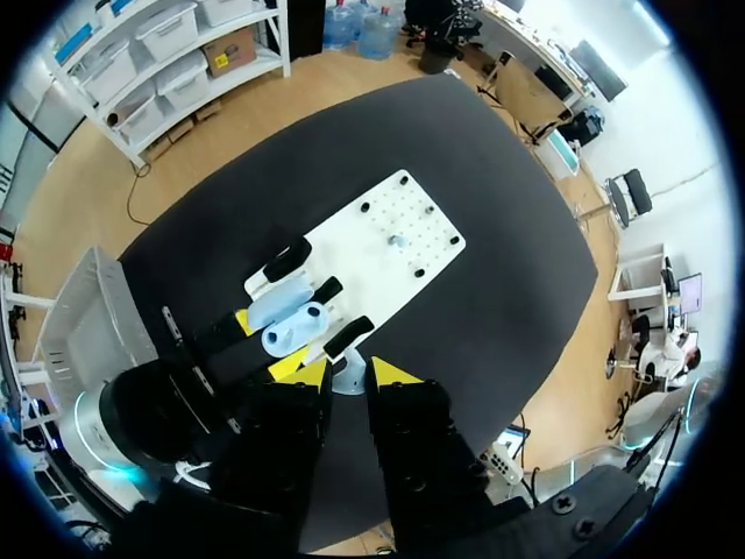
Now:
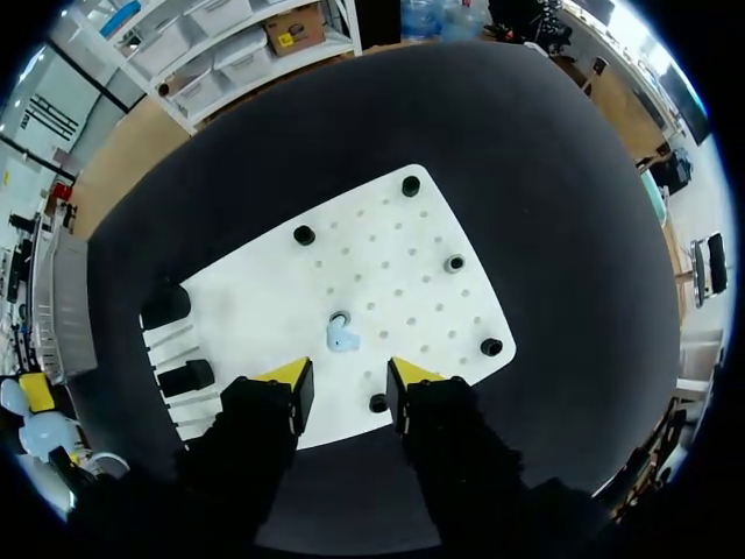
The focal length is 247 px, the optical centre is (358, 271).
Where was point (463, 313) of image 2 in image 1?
[440, 229]
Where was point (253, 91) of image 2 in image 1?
[192, 114]
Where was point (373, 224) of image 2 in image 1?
[393, 198]
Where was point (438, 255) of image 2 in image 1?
[423, 208]
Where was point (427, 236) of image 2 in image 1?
[417, 201]
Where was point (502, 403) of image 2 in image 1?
[470, 268]
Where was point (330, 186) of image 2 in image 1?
[365, 184]
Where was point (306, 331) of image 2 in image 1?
[379, 250]
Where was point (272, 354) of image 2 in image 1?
[365, 266]
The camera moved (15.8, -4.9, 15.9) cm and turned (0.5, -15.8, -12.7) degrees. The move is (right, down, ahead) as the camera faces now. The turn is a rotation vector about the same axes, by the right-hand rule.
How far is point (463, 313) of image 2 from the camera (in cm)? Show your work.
In image 1: (440, 229)
Lens distortion: too large to triangulate
Estimated depth ~ 14.8 cm
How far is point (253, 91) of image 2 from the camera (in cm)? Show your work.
In image 1: (192, 114)
Lens distortion: too large to triangulate
Estimated depth ~ 111.9 cm
